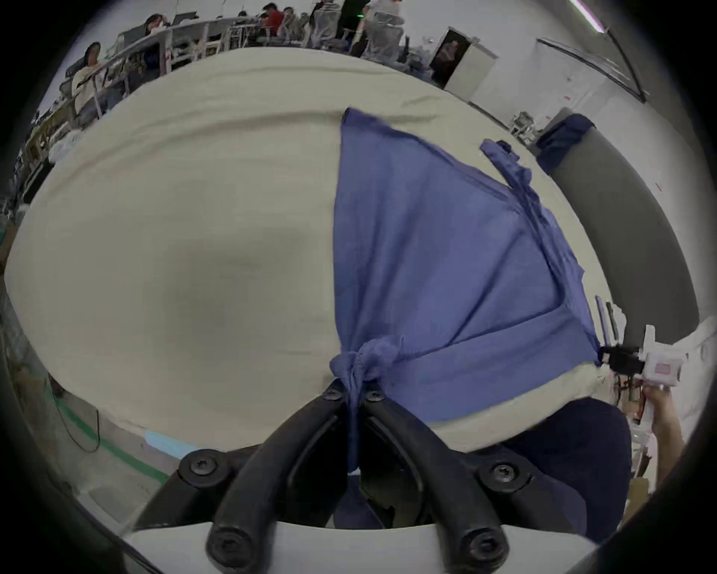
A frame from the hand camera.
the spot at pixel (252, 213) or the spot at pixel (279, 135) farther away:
the spot at pixel (279, 135)
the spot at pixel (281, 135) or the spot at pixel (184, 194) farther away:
the spot at pixel (281, 135)
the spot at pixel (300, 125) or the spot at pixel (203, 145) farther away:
the spot at pixel (300, 125)
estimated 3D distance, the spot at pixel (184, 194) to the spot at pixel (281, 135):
12.1 cm
